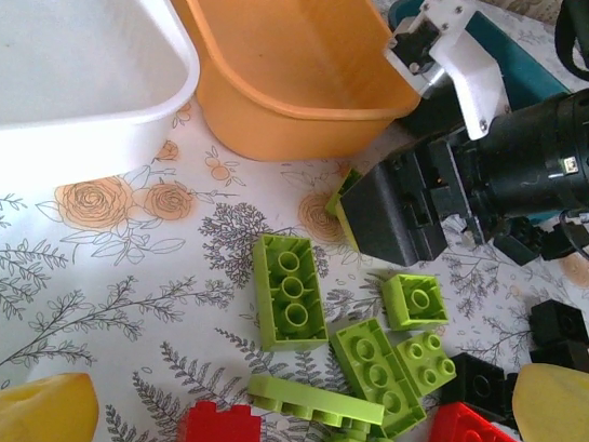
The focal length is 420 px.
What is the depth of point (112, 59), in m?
0.29
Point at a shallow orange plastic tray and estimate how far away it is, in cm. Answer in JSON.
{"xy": [298, 83], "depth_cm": 35.7}
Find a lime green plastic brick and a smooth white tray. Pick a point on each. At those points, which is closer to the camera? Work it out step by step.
Lime green plastic brick: at (289, 297), depth ≈ 23.0 cm
Smooth white tray: at (72, 70), depth ≈ 27.2 cm
Depths: 23.0 < 27.2
Closer: lime green plastic brick
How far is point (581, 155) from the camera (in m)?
0.18
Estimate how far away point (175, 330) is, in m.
0.22
